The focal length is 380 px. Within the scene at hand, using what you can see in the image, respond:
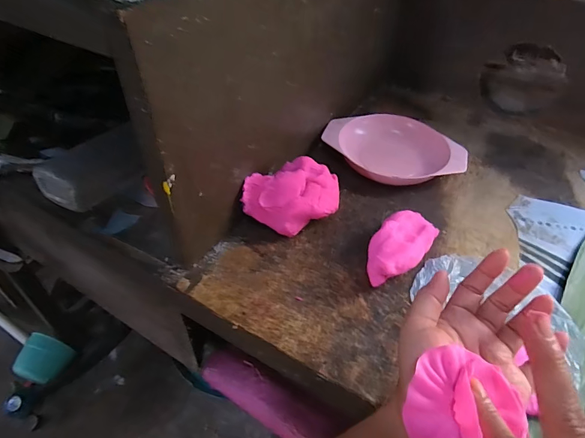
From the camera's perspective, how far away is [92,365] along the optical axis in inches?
42.39

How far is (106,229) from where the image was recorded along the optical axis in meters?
0.431

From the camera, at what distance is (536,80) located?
2.119ft

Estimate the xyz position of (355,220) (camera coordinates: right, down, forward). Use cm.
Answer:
(7.5, 0.1, 44.8)

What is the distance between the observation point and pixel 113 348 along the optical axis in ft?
3.642

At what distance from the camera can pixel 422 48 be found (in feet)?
2.168

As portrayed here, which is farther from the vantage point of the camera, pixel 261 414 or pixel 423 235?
pixel 261 414

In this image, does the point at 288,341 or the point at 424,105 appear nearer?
the point at 288,341

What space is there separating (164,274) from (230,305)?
0.075 m

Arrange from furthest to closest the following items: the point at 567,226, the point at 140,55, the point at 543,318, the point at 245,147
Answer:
the point at 567,226
the point at 245,147
the point at 140,55
the point at 543,318

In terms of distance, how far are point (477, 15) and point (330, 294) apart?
20.95 inches

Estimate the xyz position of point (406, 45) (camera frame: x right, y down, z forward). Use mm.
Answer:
(202, -307, 666)

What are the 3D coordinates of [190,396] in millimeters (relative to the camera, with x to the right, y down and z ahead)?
(-269, 473, 1029)

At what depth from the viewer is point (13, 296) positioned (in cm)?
114.5

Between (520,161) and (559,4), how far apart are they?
0.759 ft

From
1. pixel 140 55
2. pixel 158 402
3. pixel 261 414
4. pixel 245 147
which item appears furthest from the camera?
pixel 158 402

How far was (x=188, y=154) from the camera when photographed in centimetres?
31.3

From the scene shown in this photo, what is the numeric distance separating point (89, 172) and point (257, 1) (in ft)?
0.791

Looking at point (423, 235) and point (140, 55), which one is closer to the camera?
point (140, 55)

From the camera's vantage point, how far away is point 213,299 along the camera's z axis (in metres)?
0.363

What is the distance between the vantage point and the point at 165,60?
0.256m

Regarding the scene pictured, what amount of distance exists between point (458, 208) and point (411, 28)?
0.367 m

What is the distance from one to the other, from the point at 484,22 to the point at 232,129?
0.499 meters
